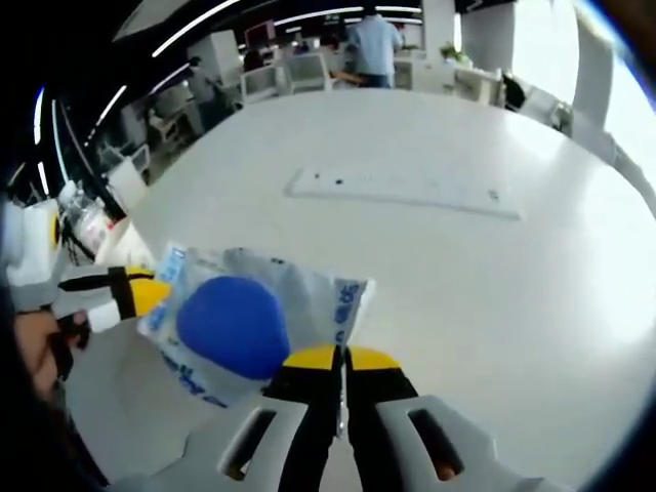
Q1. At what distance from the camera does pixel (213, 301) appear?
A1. Close to 15.4 cm.

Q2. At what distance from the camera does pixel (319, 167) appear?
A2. Close to 28.4 cm.

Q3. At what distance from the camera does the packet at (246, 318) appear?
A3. Close to 14.3 cm.

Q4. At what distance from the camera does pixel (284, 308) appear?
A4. Close to 14.9 cm.

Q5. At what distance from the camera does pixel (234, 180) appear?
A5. Close to 30.1 cm.

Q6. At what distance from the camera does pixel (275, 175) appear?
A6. Close to 28.8 cm.

